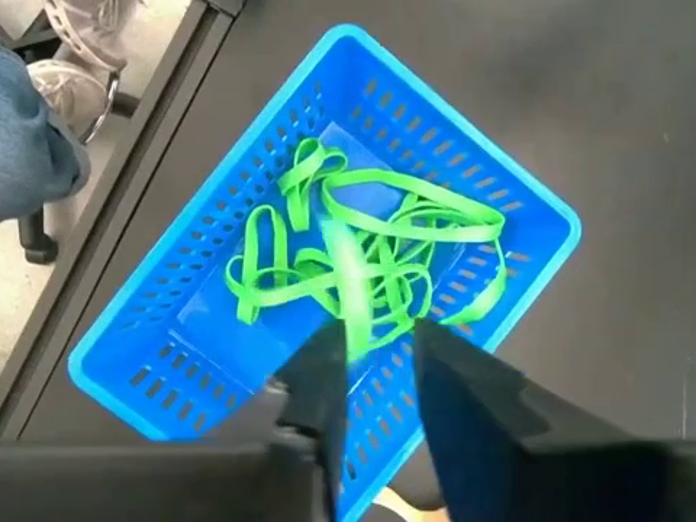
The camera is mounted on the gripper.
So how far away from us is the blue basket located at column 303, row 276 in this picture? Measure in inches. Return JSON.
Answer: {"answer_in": 8.0}
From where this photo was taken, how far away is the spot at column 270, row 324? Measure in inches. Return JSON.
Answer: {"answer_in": 8.5}
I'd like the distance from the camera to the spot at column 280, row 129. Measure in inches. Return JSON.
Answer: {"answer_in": 6.8}
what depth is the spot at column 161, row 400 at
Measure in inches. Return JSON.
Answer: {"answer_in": 6.8}
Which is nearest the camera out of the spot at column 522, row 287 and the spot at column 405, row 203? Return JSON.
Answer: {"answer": "spot at column 522, row 287"}
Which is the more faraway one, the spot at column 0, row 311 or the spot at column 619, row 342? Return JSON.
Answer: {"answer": "spot at column 0, row 311"}
